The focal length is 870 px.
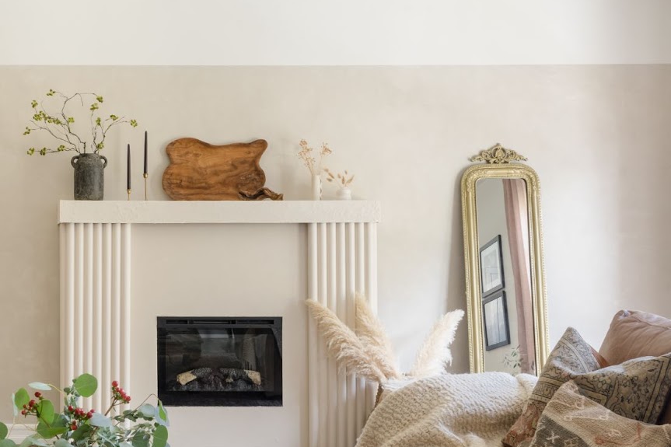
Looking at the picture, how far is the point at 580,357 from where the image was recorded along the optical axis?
2833mm

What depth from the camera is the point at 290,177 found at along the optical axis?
466 cm

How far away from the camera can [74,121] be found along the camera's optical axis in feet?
14.7

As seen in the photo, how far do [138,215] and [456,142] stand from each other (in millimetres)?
1766

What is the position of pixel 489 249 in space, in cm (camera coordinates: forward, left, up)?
(474, -81, -14)

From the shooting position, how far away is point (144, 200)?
4465 mm

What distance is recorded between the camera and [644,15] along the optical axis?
5008 mm

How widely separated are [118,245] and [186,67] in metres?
1.04

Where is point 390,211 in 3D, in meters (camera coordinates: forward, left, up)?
(4.74, -0.29, 0.06)

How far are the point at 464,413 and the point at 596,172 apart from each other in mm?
2482

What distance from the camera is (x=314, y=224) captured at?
4.43 metres

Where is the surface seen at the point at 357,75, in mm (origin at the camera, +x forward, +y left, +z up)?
(4729, -110, 800)

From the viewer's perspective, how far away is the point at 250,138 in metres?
4.63

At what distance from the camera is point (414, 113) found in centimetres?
478

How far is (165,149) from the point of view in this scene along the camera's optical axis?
455 centimetres

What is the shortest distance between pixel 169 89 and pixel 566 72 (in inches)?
85.0

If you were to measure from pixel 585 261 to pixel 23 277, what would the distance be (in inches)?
119

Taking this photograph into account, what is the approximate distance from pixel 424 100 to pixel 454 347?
135 centimetres
